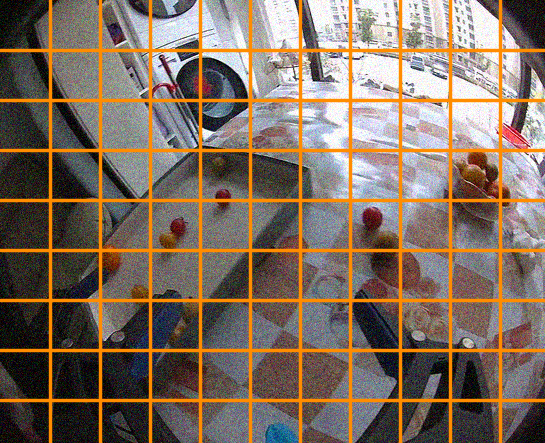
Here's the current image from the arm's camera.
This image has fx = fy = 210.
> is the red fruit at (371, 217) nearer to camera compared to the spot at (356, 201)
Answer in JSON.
{"estimate": true}
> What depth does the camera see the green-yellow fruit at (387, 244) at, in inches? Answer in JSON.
{"estimate_in": 6.3}
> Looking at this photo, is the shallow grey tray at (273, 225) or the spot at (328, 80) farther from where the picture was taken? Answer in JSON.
{"estimate": "spot at (328, 80)"}
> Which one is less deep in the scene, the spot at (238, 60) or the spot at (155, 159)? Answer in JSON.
{"estimate": "spot at (155, 159)"}
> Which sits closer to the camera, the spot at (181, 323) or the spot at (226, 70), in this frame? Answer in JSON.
{"estimate": "spot at (181, 323)"}
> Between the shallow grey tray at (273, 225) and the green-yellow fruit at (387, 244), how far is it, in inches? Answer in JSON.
{"estimate_in": 4.1}
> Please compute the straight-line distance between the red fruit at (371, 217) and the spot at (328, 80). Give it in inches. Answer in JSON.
{"estimate_in": 65.2}
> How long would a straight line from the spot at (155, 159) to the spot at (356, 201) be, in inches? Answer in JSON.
{"estimate_in": 34.3}
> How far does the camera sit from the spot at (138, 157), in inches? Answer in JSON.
{"estimate_in": 28.3}
